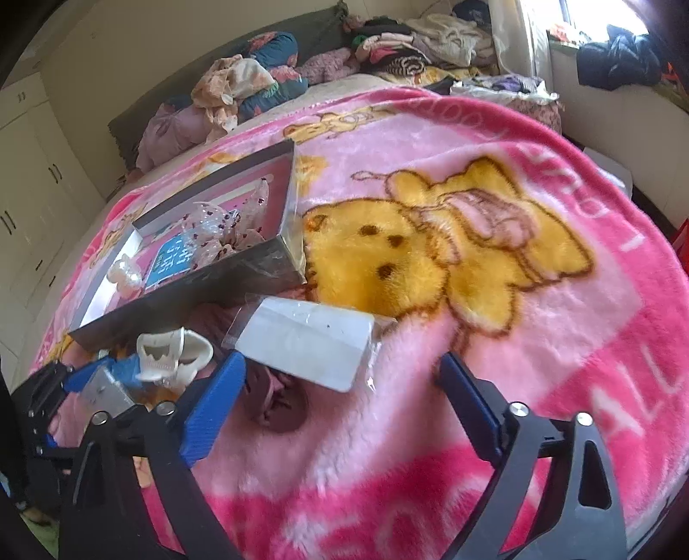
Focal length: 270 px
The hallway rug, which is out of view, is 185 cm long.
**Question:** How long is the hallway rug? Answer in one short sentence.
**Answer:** The hallway rug is 185 cm long.

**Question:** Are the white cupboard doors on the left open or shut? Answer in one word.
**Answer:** Shut

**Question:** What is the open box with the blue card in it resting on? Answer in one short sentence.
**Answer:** The box is resting on a pink blanket.

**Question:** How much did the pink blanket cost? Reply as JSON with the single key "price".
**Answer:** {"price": "can't tell from the photo"}

**Question:** For this image, determine the depth of the plastic sleeve at (305, 344). In millimetres, please. A rough figure will do. Just the number.
**Answer:** 120

**Question:** what depth is the point at (272, 324) at
In millimetres, please. A rough figure will do. Just the number.
**Answer:** 136

